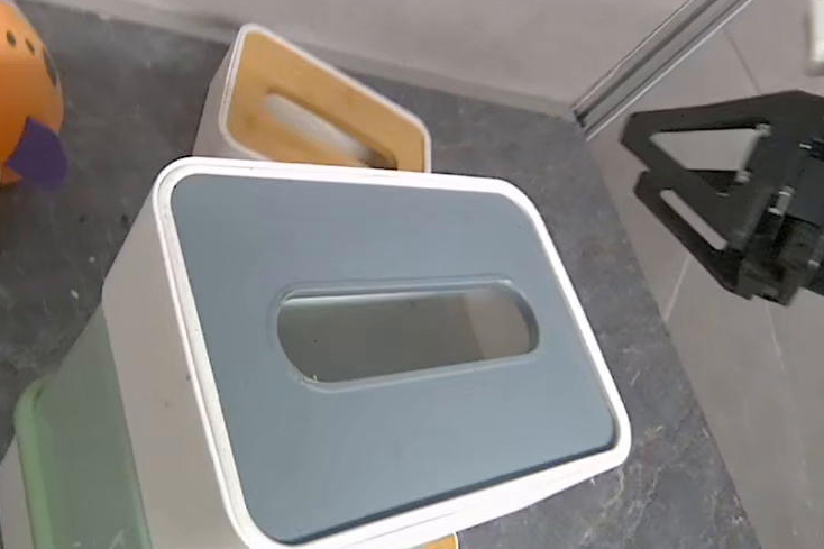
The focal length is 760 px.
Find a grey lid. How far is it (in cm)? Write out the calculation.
Location: (353, 280)
Edge pixels: (346, 180), (442, 498)
Size in the image = sqrt((442 - 346)**2 + (498 - 180)**2) = 332 px
True size ~ 11.1 cm
Distance from the camera = focal length * true size / size in the image = 760 * 11.1 / 332 = 25.4 cm
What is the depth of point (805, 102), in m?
0.318
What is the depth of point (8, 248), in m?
0.454
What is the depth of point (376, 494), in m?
0.223
